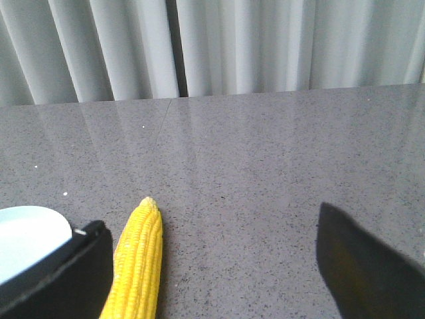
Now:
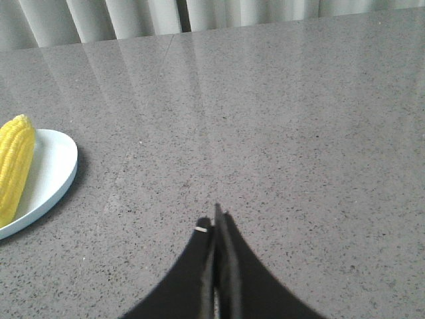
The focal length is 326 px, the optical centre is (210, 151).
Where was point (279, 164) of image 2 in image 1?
[280, 257]
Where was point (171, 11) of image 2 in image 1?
[170, 77]
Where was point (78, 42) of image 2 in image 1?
[75, 101]
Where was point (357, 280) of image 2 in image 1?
out of view
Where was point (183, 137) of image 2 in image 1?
[181, 218]
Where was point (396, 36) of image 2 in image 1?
[385, 115]
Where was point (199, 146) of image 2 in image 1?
[198, 231]
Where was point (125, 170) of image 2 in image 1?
hidden
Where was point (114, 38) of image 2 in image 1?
[112, 100]
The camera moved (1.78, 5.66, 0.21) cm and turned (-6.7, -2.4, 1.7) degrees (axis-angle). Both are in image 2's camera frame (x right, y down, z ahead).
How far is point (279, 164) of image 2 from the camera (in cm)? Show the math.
Match in image 1: (280, 257)
Lens distortion: small
With the camera's turn undone = (280, 257) rotated by (6.7, 2.4, -1.7) degrees = (295, 215)
Parallax in y = 215 - 164 = 51 px
Pixels from centre = 215 - 151 = 64 px
Depth = (focal length · move down - pixels from centre · move ahead) / parallax = (326 · 5.66 - 64 · 0.21) / 51 = (1845.16 - 13.44) / 51 = 1831.72 / 51 = 35.9 cm
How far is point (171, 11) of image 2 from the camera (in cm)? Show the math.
Match in image 1: (170, 77)
Lens distortion: small
With the camera's turn undone = (170, 77) rotated by (6.7, 2.4, -1.7) degrees = (180, 37)
Parallax in y = 37 - 11 = 26 px
Pixels from centre = 37 - 151 = -114 px
Depth = (focal length · move down - pixels from centre · move ahead) / parallax = (326 · 5.66 - (-114) · 0.21) / 26 = (1845.16 - (-23.94)) / 26 = 1869.1 / 26 = 71.9 cm
